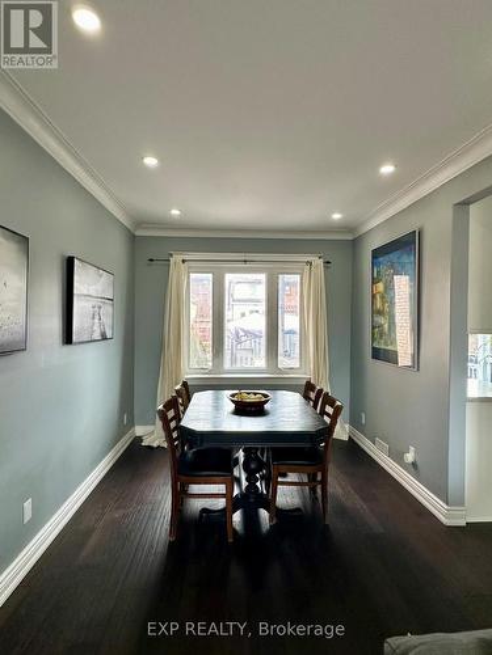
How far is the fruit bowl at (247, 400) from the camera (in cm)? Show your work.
Endpoints: (229, 398), (270, 398)
Physical size ≈ 33.2 cm
Size in the image = 270 - 229 = 41 px
Focal length ≈ 360 px
Depth = focal length × physical size / size in the image = 360 × 33.2 / 41 = 291.5 cm
